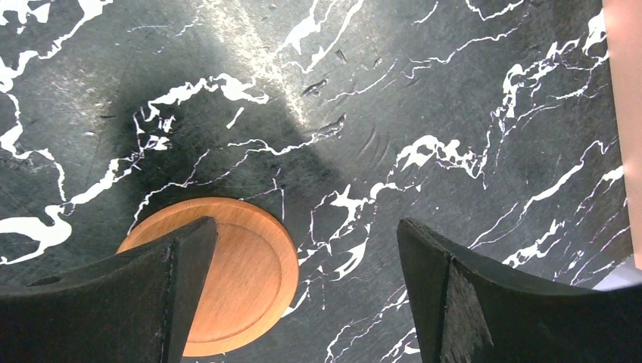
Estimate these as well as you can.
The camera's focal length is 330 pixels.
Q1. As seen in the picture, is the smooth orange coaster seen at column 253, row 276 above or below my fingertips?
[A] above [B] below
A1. B

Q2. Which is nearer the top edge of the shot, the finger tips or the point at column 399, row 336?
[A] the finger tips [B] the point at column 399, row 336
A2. A

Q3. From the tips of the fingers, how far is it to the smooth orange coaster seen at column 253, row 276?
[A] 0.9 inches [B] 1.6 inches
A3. B

